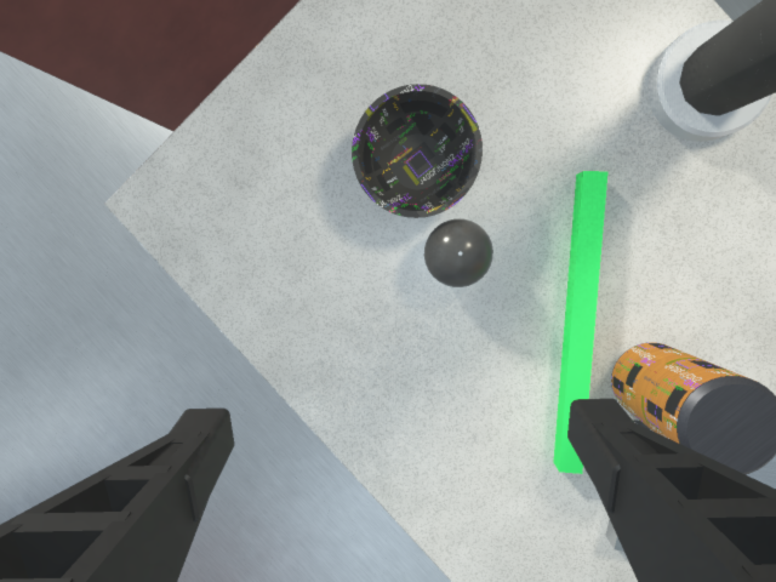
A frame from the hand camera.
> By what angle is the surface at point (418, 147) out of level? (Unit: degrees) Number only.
0
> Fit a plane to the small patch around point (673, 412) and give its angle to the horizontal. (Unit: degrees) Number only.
89
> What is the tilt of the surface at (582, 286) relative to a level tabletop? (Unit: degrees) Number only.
0
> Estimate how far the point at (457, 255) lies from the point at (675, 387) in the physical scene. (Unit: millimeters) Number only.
175
